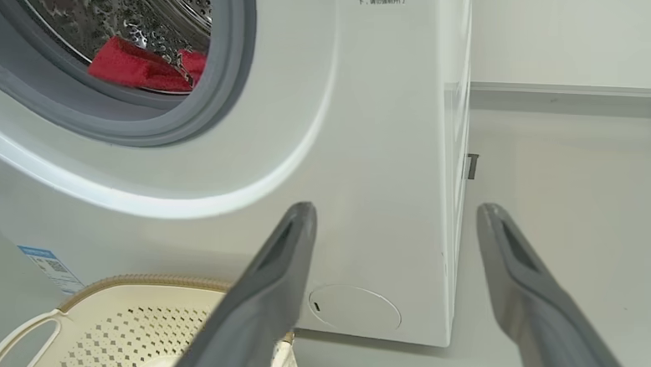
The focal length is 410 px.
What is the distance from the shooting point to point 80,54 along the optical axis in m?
0.452

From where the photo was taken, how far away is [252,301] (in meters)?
0.077

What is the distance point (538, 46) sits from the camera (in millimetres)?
733

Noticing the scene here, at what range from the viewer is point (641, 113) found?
764mm

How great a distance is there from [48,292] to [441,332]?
0.611 metres

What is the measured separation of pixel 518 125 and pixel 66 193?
75.5 cm

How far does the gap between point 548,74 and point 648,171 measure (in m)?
0.257

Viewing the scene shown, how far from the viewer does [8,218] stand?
0.532 metres

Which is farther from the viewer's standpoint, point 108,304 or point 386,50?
point 108,304

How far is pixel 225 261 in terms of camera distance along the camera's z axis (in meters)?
0.453

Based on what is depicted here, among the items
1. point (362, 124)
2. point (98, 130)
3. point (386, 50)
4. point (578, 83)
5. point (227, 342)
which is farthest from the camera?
point (578, 83)

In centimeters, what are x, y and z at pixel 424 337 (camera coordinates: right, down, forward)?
(11.0, 17.1, 45.5)

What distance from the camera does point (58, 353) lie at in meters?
0.465

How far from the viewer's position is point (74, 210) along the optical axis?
1.554 ft

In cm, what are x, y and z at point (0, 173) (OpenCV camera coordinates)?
(-34.0, -1.1, 46.8)

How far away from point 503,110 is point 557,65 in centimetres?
14.4

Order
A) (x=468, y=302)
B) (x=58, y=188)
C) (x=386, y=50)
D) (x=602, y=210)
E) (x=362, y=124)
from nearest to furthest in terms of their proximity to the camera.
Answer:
(x=386, y=50)
(x=362, y=124)
(x=58, y=188)
(x=468, y=302)
(x=602, y=210)

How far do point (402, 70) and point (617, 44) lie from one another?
0.667 metres

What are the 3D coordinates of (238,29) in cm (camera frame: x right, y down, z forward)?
(-5.8, -10.4, 28.5)

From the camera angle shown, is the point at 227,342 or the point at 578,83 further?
the point at 578,83

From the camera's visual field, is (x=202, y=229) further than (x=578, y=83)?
No

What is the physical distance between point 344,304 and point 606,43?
665mm

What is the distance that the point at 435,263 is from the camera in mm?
364
